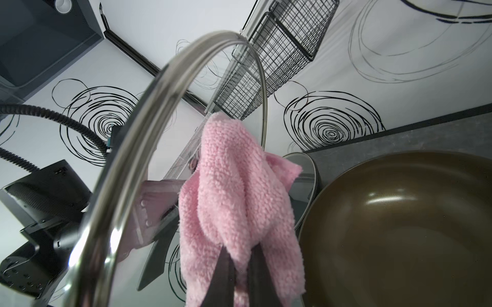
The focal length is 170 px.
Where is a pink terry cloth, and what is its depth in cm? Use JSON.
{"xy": [236, 212], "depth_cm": 8.1}
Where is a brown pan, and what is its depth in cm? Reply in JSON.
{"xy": [395, 239], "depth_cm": 29.4}
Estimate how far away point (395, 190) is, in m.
0.307
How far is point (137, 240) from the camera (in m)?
0.184
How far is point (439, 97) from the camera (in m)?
0.357
